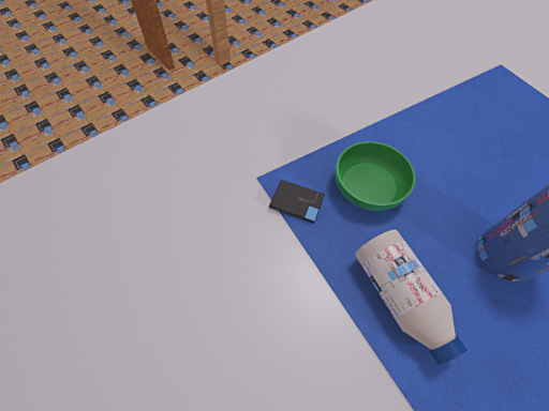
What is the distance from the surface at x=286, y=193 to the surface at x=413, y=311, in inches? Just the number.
7.7

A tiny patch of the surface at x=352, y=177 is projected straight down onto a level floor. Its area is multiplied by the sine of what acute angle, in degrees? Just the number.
90

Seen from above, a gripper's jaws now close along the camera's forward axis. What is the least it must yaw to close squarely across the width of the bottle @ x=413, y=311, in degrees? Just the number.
65

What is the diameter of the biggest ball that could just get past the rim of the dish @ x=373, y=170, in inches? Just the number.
3.6

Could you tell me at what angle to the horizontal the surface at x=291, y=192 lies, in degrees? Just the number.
0

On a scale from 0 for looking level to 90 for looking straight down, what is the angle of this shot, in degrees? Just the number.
60

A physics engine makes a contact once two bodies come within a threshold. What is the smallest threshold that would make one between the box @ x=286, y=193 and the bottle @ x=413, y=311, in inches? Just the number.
2.5

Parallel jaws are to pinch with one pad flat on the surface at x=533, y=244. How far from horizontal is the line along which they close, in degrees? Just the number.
0

